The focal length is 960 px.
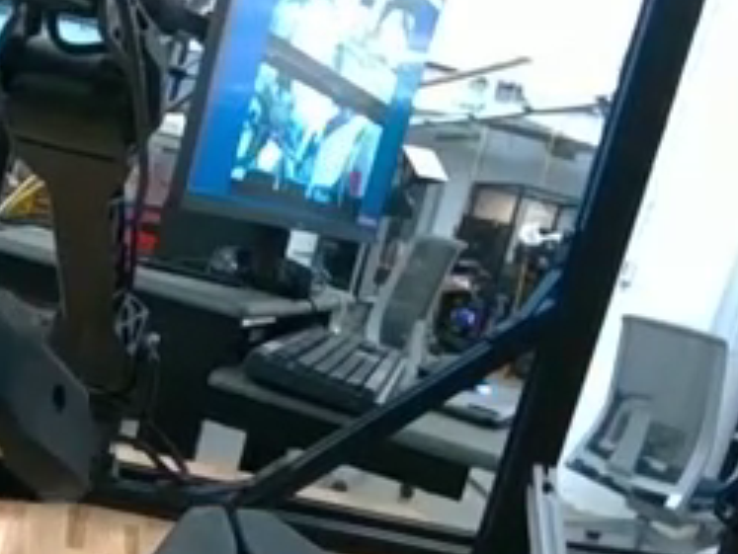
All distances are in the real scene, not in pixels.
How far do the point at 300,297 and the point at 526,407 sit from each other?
60.8 centimetres

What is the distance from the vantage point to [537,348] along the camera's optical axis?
0.85 metres

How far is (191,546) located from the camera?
90 mm

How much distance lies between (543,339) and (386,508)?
0.735 feet

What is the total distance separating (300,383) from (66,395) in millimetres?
890

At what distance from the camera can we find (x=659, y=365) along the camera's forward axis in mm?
3738

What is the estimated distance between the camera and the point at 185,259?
1284 mm

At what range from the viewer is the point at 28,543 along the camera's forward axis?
2.023 feet

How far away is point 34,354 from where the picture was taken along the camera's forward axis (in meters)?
0.17

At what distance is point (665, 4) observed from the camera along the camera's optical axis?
2.456ft

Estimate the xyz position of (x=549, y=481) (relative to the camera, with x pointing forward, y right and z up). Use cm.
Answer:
(85.4, 14.8, -17.5)

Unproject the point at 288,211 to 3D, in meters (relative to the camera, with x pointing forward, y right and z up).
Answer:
(1.394, -0.118, 0.092)

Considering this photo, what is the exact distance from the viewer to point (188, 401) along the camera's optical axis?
42.78 inches

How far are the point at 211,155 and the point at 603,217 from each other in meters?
0.49

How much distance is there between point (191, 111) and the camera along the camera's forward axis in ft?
3.52

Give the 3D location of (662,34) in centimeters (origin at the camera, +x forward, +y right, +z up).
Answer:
(75.7, 19.7, 16.7)
